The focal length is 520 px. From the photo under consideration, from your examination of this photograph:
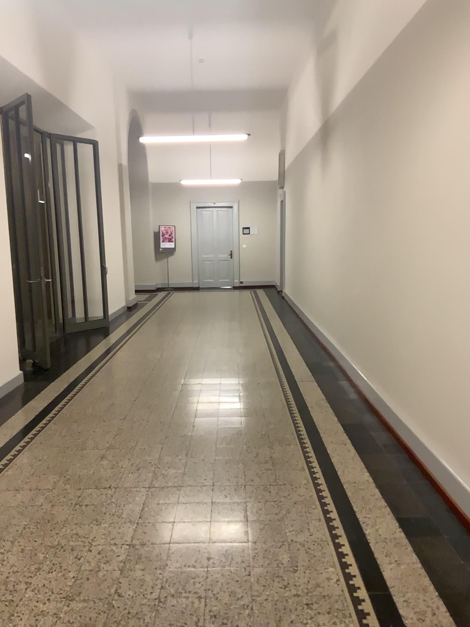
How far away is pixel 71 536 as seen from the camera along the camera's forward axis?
2.69 metres

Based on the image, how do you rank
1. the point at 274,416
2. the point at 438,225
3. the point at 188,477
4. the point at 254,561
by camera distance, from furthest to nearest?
the point at 274,416, the point at 188,477, the point at 438,225, the point at 254,561

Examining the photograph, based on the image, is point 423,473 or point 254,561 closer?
point 254,561

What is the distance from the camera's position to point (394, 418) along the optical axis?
403 centimetres

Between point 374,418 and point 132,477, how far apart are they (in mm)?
2072

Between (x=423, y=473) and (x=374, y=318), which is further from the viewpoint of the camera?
(x=374, y=318)

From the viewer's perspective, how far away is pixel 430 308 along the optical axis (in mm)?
3221

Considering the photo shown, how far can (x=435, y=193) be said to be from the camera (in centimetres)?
317

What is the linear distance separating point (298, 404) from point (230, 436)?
91cm

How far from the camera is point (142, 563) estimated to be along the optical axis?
2.46 meters

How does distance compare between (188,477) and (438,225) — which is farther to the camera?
(188,477)

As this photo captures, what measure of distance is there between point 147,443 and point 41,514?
105 cm

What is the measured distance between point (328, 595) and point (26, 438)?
2633 millimetres

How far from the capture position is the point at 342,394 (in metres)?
4.98

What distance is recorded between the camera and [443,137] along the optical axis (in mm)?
3057

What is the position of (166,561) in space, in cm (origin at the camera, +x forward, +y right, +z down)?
(248, -32, 122)

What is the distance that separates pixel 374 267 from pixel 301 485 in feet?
7.16

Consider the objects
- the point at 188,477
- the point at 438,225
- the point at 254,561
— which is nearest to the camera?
the point at 254,561

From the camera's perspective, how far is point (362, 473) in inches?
132

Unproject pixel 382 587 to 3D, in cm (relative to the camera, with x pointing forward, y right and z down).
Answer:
(228, 65, 124)

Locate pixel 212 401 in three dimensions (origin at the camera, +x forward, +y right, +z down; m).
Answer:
(4.76, -0.19, 0.87)

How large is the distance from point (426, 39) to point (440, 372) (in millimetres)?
2120

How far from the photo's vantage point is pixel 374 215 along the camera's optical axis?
4.59m
